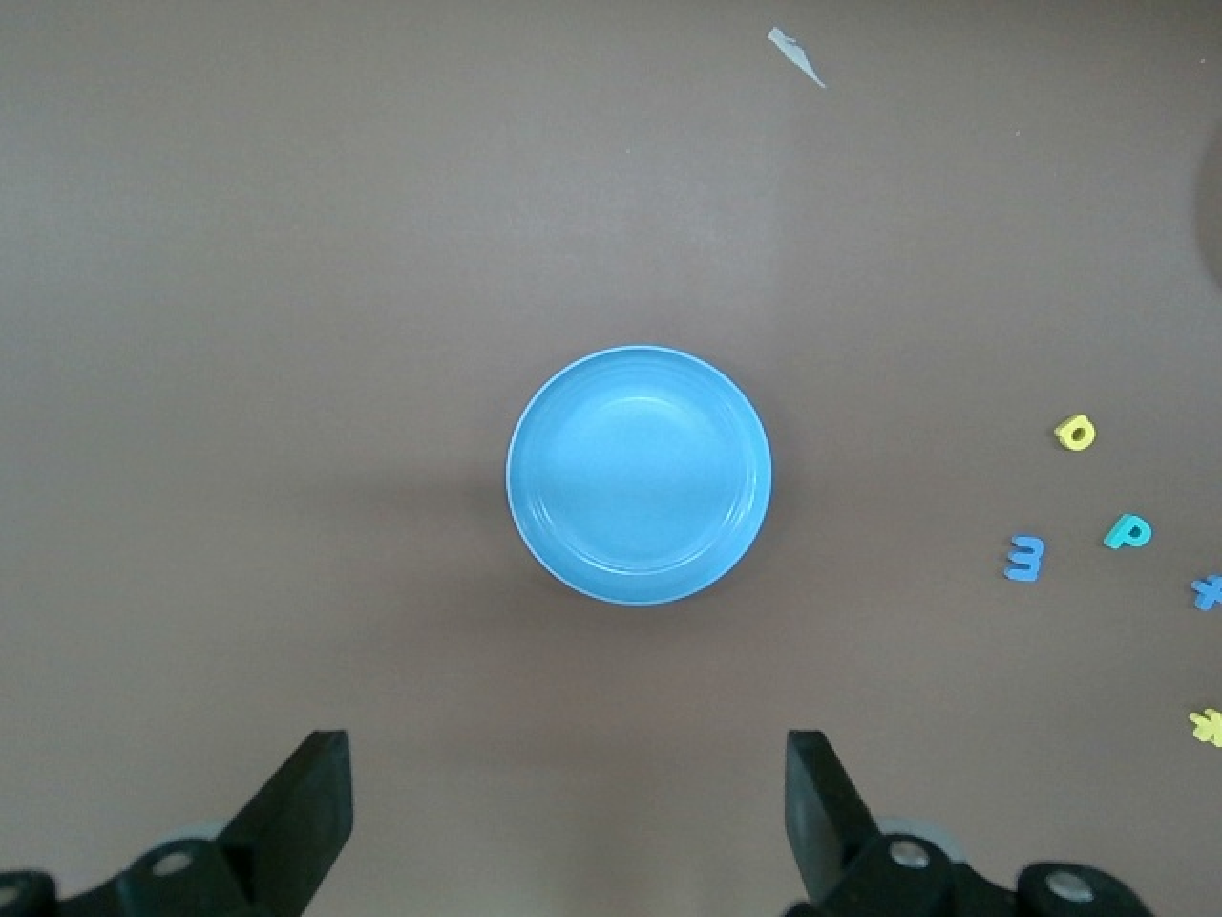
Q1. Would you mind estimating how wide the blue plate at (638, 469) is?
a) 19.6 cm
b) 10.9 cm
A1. a) 19.6 cm

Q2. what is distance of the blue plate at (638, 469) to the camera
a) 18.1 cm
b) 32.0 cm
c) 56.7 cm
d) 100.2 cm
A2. c) 56.7 cm

